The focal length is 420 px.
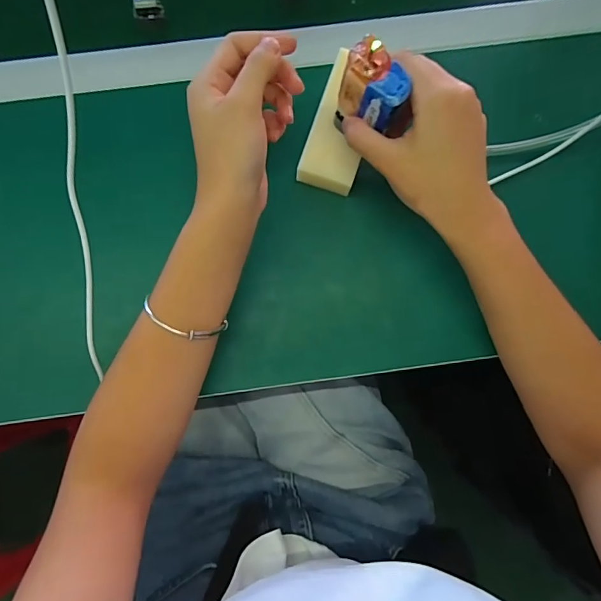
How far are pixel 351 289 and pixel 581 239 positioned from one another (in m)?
0.247

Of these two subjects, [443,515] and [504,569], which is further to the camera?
[443,515]

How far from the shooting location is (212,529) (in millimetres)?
446

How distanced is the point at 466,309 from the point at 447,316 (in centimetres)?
1.7

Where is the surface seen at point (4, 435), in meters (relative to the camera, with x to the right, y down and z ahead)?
(-0.499, 0.228, 0.692)

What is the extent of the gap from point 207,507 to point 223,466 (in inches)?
1.70

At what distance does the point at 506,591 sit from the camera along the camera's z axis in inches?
32.90

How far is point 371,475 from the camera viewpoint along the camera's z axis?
0.465 m

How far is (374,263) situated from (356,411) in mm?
174

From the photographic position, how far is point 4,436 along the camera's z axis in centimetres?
69.4

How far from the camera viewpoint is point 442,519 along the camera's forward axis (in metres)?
0.930

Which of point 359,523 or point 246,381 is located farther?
point 359,523

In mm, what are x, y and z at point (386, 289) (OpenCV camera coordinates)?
(76, -10, 377)

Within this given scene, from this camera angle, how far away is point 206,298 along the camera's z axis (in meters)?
0.303

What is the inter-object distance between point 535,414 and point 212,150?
334mm

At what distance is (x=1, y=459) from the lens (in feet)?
2.256

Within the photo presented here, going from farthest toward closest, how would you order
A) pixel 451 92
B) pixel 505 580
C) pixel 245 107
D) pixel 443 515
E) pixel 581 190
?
pixel 443 515, pixel 505 580, pixel 581 190, pixel 451 92, pixel 245 107

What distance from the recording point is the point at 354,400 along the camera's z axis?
18.12 inches

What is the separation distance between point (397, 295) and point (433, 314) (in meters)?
0.035

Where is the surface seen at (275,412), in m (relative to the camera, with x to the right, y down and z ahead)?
(-0.028, 0.123, 0.462)

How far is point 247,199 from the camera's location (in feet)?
0.955

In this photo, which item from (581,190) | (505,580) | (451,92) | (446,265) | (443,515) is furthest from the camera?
(443,515)

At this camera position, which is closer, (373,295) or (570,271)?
(373,295)
